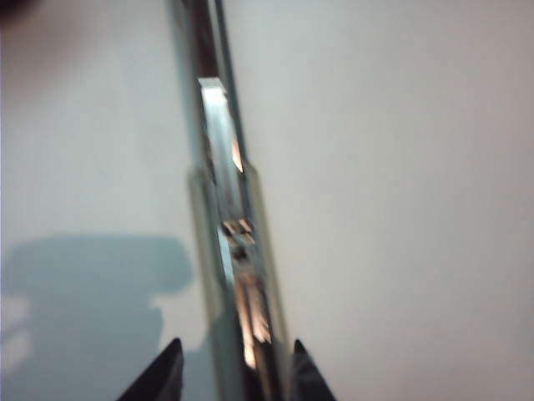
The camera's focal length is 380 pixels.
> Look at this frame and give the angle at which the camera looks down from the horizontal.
74°.
